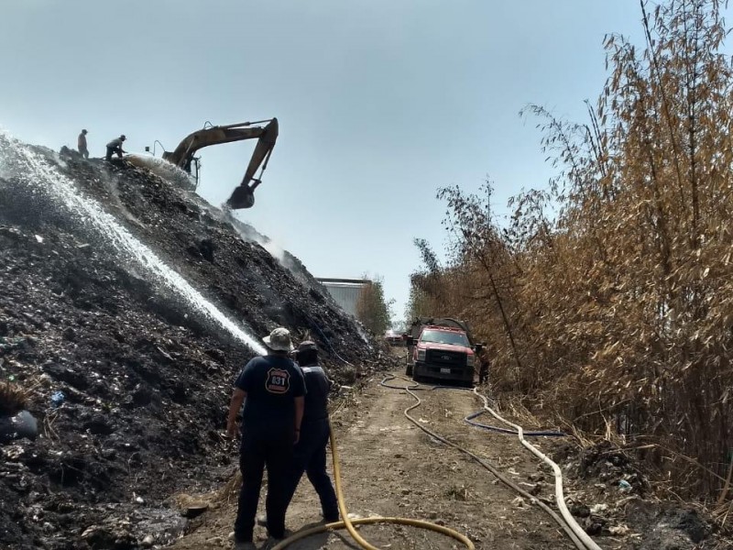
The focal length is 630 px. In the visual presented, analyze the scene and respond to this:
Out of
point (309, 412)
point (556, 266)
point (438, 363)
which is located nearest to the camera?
point (309, 412)

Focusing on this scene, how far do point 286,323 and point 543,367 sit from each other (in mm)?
9072

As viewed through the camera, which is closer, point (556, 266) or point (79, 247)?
point (556, 266)

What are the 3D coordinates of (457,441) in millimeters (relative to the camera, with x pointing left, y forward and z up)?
(-1376, 9578, -2510)

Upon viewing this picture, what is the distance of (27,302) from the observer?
31.3 feet

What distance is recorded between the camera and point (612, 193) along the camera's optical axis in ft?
26.8

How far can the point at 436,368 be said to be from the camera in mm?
18688

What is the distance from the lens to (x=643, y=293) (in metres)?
6.34

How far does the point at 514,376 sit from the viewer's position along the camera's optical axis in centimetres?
1356

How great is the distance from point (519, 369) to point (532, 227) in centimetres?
299

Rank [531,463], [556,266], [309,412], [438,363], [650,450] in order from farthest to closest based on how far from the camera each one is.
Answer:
[438,363] > [556,266] > [531,463] > [650,450] > [309,412]

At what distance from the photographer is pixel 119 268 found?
1284 centimetres

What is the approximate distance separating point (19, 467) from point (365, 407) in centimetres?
798

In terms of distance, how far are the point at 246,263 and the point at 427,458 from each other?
13.5 m

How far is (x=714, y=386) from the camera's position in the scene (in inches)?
225

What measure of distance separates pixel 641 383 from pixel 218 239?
54.4 feet

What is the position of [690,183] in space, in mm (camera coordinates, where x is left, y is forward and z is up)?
(-3093, 6059, 870)

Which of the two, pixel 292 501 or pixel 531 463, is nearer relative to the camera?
pixel 292 501

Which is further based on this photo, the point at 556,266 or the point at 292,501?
the point at 556,266

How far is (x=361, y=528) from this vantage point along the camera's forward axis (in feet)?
17.8

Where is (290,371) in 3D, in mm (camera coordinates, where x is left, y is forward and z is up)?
(603, 5059, -771)

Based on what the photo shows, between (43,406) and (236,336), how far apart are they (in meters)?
6.49

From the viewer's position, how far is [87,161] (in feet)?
63.9
